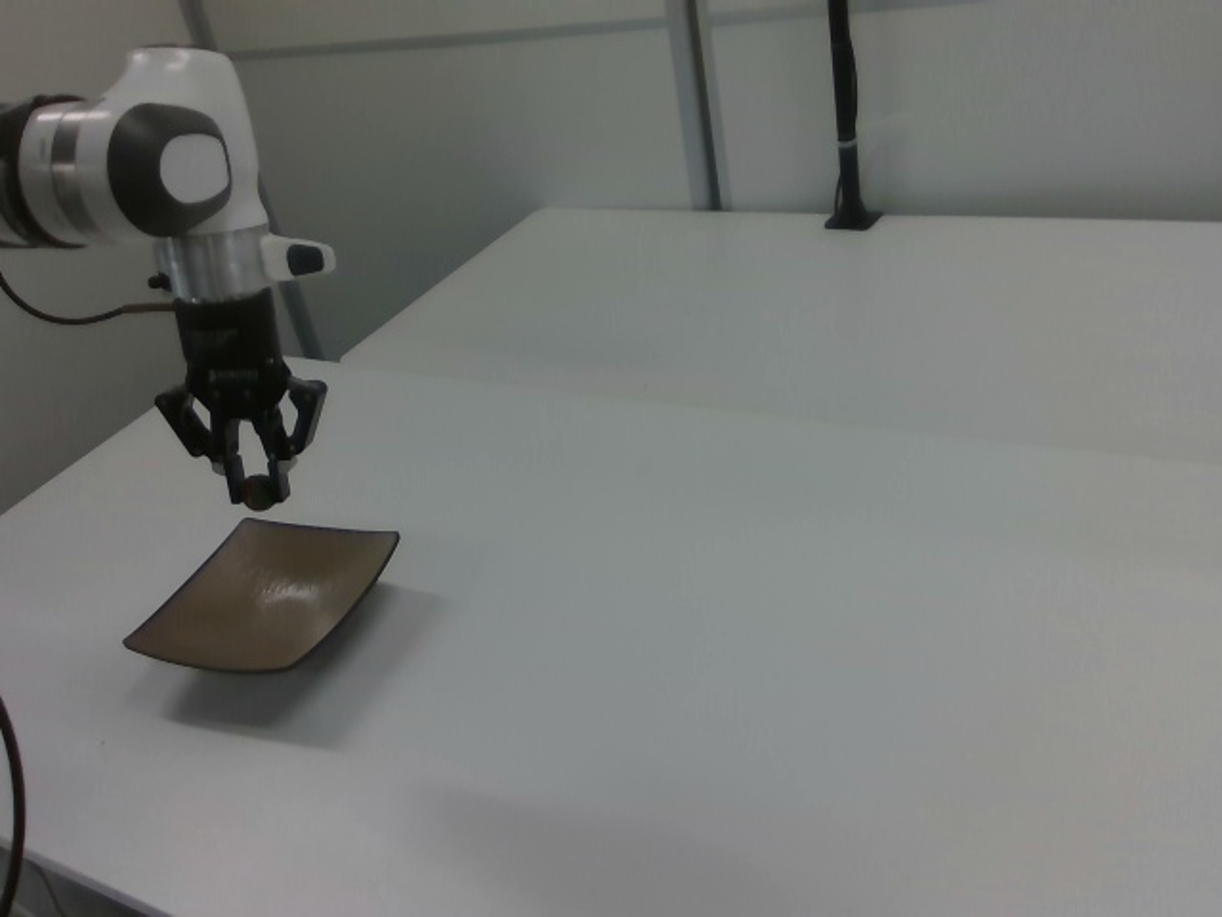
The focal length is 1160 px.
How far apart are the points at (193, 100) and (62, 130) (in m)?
0.095
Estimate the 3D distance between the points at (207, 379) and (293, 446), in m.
0.086
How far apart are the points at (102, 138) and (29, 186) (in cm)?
6.4
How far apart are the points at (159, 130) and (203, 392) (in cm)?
23.8
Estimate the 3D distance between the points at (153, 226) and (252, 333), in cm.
13.9
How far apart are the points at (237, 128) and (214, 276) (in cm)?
11.0
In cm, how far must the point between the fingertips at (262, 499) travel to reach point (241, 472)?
2.9
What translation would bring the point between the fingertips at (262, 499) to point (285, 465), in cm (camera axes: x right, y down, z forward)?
2.5, -2.9, -2.1
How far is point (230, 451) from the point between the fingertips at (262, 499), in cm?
5.0
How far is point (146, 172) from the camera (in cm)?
76.3
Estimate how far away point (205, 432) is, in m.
0.973
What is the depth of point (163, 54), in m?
0.819
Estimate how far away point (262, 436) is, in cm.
94.5
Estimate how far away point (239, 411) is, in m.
0.944
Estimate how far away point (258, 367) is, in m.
0.928
